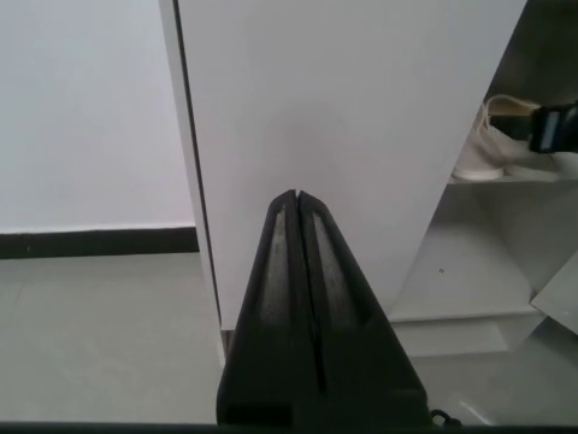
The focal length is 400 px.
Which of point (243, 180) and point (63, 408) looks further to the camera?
point (63, 408)

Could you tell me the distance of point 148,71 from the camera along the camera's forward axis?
1.717 ft

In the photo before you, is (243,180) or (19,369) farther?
(19,369)

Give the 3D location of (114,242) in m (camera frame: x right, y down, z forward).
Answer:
(-0.330, 0.049, 0.714)

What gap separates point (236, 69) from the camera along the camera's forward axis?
0.883 ft

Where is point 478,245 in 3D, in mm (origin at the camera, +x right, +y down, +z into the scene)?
(305, 46, 649)

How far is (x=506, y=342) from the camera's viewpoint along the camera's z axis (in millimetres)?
682

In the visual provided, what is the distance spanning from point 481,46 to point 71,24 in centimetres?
47.1

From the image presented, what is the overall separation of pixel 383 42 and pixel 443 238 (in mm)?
456

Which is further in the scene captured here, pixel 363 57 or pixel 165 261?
pixel 165 261

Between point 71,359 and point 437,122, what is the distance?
0.638 m

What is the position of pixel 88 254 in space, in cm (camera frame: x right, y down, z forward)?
(-38.7, 7.3, 72.4)

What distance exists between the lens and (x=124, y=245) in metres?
0.719

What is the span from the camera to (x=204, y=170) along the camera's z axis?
12.72 inches

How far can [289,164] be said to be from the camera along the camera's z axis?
332 millimetres

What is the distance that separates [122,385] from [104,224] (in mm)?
282

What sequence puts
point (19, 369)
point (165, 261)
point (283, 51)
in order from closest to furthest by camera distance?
point (283, 51) < point (19, 369) < point (165, 261)

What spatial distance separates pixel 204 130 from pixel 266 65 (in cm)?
6.9

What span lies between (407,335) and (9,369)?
2.156ft

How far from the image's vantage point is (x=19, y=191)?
630 millimetres

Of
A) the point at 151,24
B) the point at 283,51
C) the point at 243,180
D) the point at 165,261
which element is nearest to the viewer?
the point at 283,51

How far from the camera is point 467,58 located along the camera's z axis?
28.7cm

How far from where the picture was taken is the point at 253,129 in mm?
304
